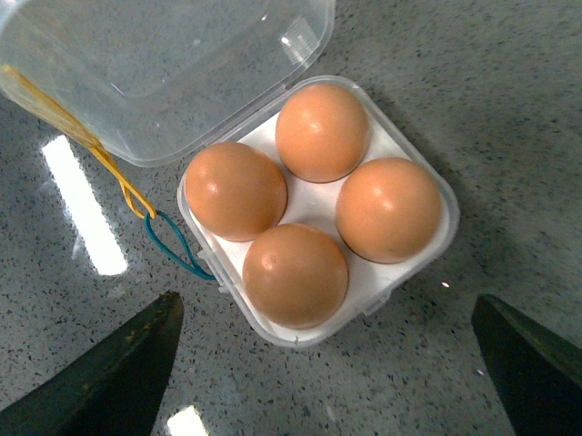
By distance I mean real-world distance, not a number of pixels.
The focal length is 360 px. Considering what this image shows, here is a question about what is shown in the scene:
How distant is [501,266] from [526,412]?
104 millimetres

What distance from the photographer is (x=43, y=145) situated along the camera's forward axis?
0.778ft

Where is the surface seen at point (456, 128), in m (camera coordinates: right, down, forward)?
(0.088, -0.050, 0.191)

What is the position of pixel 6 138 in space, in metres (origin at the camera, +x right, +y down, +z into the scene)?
(-0.193, -0.057, 0.243)

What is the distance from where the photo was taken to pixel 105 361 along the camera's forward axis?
6.9cm

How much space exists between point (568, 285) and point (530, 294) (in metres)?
0.016

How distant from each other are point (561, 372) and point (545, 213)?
0.414ft

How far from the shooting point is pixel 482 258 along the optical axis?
173mm

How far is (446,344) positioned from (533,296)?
45 mm

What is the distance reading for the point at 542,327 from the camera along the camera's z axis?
0.083 metres

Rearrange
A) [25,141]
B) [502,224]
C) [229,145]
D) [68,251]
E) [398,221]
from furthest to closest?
[25,141] > [68,251] > [502,224] > [229,145] > [398,221]

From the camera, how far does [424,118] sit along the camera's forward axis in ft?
0.643

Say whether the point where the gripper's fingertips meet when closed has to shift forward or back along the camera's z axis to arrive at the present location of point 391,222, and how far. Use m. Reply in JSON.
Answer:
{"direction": "forward", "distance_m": 0.032}

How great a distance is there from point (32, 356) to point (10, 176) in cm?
11.7

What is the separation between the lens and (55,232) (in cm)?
21.9

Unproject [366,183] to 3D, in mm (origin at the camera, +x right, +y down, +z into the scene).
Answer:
(28, -15, 136)

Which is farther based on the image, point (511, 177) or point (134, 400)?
point (511, 177)

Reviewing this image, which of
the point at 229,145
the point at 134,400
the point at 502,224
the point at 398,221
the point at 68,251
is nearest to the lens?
the point at 134,400

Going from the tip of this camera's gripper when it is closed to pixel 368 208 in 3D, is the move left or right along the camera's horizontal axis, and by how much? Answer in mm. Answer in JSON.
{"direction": "right", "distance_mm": 21}

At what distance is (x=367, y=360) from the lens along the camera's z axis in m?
0.174

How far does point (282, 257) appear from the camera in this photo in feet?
0.428

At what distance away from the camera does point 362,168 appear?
0.142 meters

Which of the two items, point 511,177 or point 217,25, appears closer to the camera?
point 511,177

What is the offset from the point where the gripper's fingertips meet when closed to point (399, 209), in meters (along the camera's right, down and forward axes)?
(0.031, -0.027, 0.031)

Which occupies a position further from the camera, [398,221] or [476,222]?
[476,222]

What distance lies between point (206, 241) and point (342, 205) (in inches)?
2.47

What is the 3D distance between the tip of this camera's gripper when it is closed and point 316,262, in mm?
32
